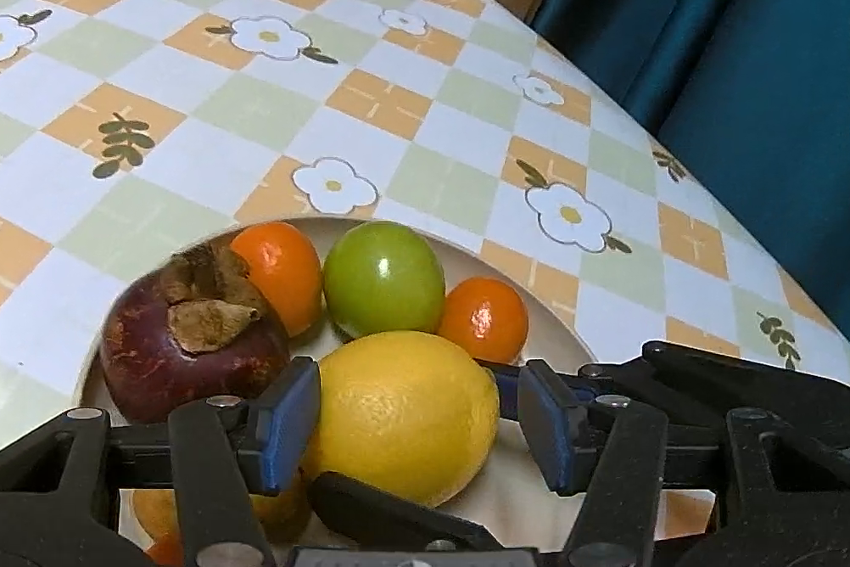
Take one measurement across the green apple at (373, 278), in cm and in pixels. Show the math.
True size ≈ 4.0 cm
Endpoints: (324, 282), (443, 274)
Size in the image = √((443 - 324)² + (282 - 274)²) = 119 px
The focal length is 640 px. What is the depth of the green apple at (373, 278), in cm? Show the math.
Depth = focal length · true size / size in the image = 640 · 4.0 / 119 = 21.5 cm
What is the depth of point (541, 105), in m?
0.426
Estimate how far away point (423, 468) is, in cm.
13.6
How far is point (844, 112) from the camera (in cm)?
39.2
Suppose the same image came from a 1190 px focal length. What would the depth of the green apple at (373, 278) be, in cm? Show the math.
Depth = focal length · true size / size in the image = 1190 · 4.0 / 119 = 40.0 cm
